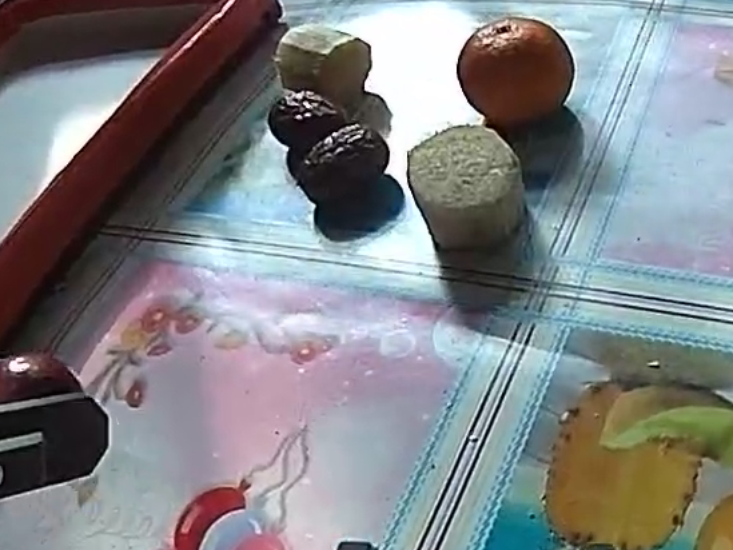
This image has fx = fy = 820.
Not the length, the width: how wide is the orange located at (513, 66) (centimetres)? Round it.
4 centimetres
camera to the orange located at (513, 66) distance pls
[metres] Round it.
0.24 metres
